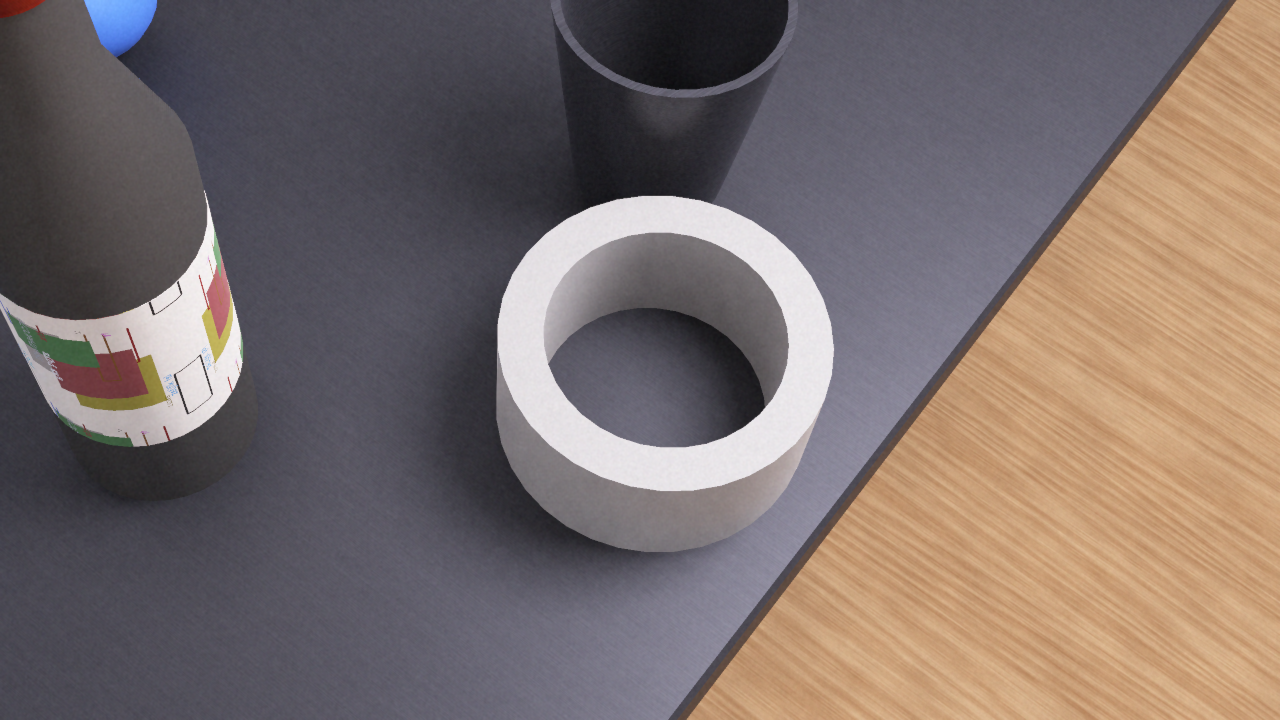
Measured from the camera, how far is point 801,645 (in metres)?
1.258

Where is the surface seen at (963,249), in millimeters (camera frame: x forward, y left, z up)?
(596, -116, 40)

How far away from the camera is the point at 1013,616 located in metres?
1.284

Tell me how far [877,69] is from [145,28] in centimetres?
26.8

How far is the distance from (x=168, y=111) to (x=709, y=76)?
0.739 ft

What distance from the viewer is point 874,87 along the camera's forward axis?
0.627m

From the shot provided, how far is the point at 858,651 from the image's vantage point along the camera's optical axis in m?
1.260

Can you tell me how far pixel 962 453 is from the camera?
1.348 metres

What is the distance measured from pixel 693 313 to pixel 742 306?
0.090ft

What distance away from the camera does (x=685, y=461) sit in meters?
0.493

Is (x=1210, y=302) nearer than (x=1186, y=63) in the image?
No

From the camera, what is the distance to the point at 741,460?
0.495m

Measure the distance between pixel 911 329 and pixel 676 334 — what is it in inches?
3.24

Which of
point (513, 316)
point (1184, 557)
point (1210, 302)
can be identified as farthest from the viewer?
point (1210, 302)

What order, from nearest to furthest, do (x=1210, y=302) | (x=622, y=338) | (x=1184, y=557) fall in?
(x=622, y=338)
(x=1184, y=557)
(x=1210, y=302)

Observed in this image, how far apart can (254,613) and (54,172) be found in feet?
0.574

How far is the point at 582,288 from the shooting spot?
1.780 feet

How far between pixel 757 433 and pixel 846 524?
2.711 ft

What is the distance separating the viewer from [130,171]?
39.6 cm

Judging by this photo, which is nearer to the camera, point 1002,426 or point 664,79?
point 664,79

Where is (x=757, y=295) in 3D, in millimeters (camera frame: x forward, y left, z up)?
(535, -38, 21)

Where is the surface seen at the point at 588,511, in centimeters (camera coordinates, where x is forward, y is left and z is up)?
(51.4, 1.6, -4.7)
